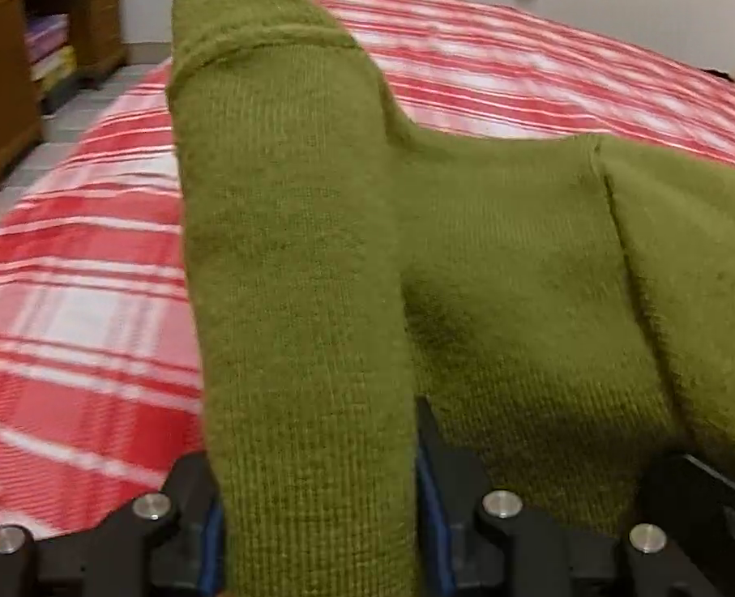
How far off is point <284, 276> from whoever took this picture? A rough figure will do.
Its depth is about 9 centimeters.
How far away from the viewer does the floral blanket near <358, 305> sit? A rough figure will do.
This image doesn't seem to have a floral blanket in it.
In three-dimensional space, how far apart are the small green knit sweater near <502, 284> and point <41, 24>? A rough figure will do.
My estimate is 196 centimeters.
